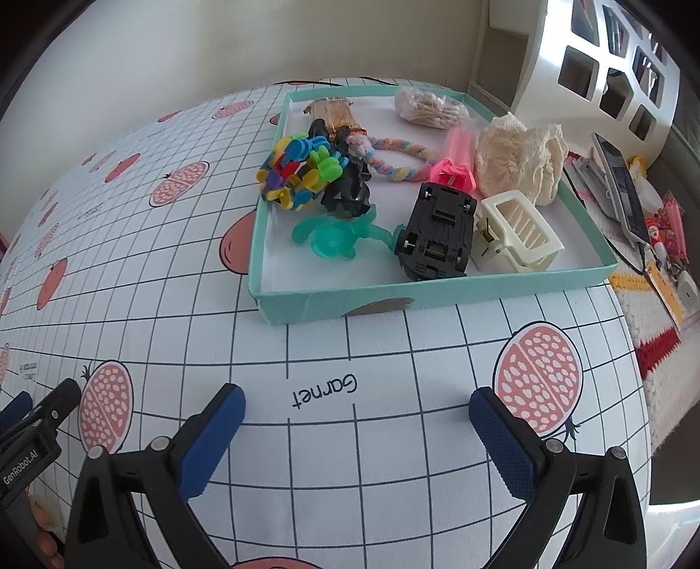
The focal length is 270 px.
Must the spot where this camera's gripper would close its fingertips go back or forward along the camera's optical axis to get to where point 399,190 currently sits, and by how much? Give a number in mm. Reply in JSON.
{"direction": "forward", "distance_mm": 49}

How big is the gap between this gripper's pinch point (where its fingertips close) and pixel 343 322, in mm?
31

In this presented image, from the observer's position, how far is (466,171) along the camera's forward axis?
0.509 feet

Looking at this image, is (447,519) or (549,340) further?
(549,340)

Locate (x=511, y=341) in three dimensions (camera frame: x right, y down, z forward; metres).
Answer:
(0.085, 0.018, 0.127)

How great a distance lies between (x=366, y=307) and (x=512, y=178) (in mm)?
153

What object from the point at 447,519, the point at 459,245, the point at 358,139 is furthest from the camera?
the point at 358,139

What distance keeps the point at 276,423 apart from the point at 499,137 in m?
0.24

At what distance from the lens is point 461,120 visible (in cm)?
19.2

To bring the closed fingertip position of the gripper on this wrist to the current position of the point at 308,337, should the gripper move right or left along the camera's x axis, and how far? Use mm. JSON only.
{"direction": "left", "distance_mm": 24}

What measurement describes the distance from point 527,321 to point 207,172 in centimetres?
28.9

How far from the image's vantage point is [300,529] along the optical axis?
0.280ft

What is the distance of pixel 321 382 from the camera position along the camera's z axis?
11.9 centimetres

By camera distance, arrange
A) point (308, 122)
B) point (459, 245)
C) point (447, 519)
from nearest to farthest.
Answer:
point (447, 519)
point (459, 245)
point (308, 122)

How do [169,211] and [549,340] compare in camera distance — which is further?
[169,211]

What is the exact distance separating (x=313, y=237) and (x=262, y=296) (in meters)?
0.04

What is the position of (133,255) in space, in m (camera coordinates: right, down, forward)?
(-0.179, -0.043, 0.160)

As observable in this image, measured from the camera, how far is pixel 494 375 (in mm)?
119

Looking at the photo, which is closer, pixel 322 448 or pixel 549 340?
pixel 322 448

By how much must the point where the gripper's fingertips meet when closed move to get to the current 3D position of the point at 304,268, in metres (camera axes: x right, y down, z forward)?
(-0.029, -0.058, 0.017)

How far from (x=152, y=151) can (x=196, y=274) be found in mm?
313

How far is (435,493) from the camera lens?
9.3 cm

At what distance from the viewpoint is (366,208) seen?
151 mm

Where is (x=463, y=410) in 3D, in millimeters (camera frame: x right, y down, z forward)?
(50, 47, 111)

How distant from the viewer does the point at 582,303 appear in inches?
5.47

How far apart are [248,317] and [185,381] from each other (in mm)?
49

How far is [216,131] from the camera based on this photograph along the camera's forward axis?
263 mm
